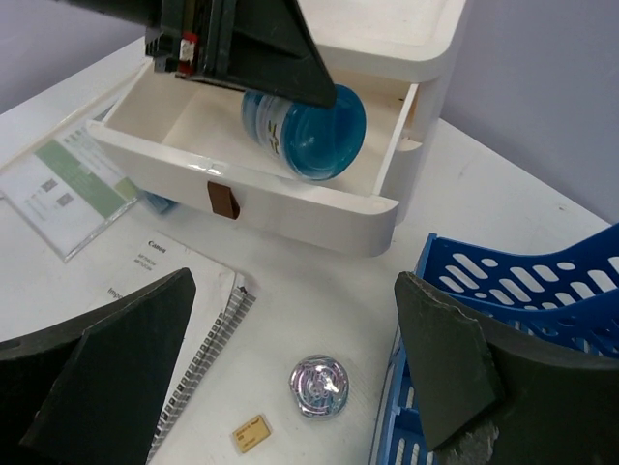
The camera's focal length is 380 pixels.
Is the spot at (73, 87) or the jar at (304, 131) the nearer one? jar at (304, 131)
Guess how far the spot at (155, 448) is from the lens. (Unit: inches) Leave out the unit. 15.1
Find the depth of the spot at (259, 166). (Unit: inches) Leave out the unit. 14.2
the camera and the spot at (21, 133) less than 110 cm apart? yes
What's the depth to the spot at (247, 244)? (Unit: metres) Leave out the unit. 0.502
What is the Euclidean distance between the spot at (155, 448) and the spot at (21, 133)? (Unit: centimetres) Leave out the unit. 57.1
